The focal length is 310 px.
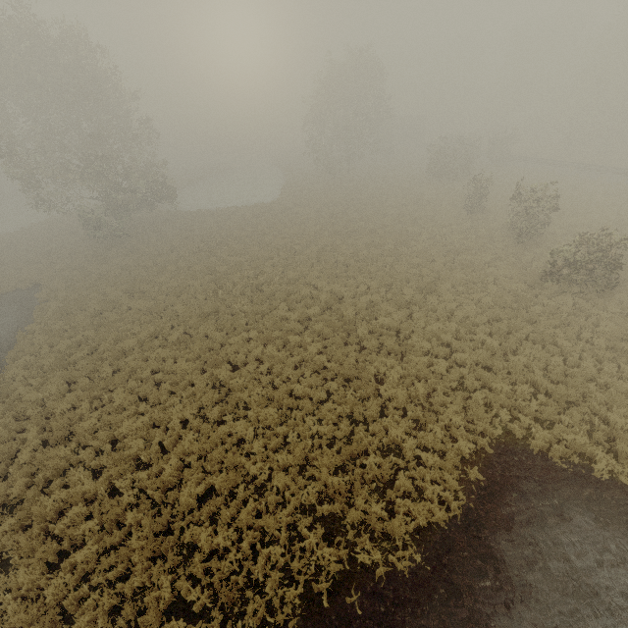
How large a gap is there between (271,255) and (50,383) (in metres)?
14.9

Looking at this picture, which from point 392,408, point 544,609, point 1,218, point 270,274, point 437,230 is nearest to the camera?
point 544,609

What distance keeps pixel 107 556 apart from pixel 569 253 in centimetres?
2142

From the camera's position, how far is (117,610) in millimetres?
7484

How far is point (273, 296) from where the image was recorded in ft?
61.2

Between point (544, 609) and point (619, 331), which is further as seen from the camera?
point (619, 331)

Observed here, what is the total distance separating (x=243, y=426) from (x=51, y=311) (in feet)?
58.7

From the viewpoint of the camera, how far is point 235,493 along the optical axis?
9500mm

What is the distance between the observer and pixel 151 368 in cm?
1427

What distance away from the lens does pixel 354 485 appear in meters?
8.64

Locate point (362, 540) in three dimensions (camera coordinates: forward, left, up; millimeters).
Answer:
(7871, -1218, -5670)

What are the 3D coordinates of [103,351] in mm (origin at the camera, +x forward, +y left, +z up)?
(16141, 10819, -1942)

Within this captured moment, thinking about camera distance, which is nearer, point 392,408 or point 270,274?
point 392,408

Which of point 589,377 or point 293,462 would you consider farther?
point 589,377

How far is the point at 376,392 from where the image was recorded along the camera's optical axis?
1177 cm

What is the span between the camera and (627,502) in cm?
815

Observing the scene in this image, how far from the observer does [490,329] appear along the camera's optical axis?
46.1 ft

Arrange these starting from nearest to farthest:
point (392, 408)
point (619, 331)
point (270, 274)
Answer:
point (392, 408)
point (619, 331)
point (270, 274)

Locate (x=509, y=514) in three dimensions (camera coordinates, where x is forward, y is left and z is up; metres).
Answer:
(8.23, -5.13, -5.26)

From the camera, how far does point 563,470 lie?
898 cm
